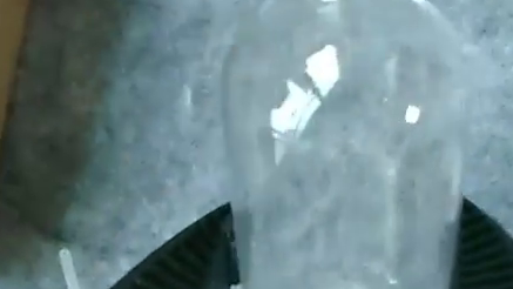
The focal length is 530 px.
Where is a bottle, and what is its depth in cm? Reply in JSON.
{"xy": [343, 98], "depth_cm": 13.7}
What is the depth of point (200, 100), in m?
0.152
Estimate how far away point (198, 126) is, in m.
0.156
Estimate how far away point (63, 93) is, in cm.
15.4
